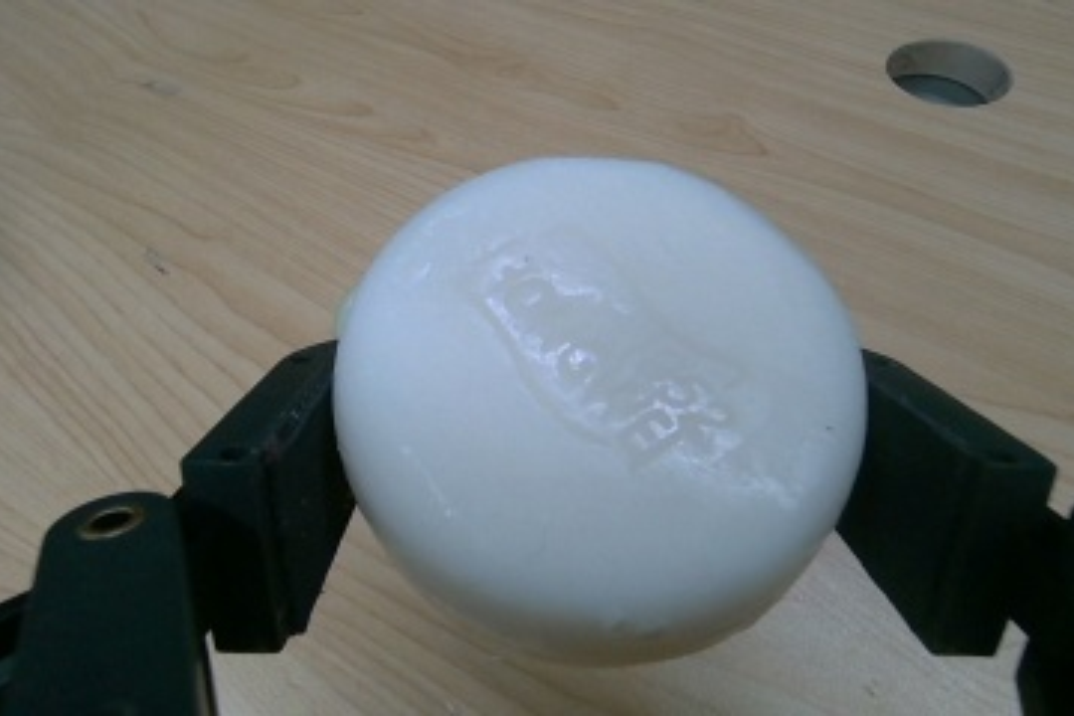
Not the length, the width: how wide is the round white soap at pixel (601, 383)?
6 cm.
